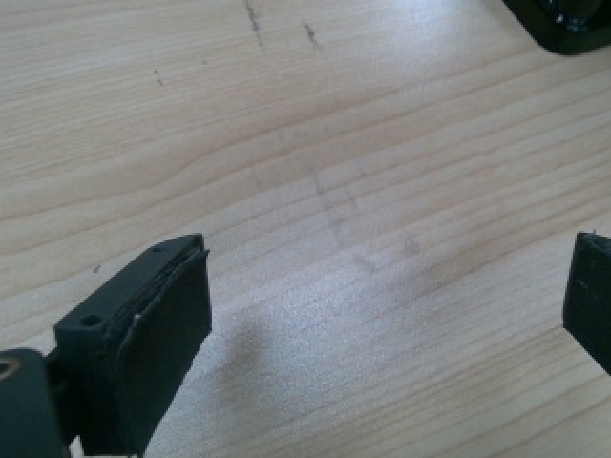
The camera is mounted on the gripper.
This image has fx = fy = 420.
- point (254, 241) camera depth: 13.5 cm.
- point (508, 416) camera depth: 10.9 cm.
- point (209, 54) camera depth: 17.0 cm.
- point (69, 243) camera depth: 13.7 cm.
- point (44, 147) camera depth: 15.3 cm.
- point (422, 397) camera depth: 11.2 cm.
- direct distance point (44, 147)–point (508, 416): 17.3 cm.
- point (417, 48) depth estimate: 16.8 cm.
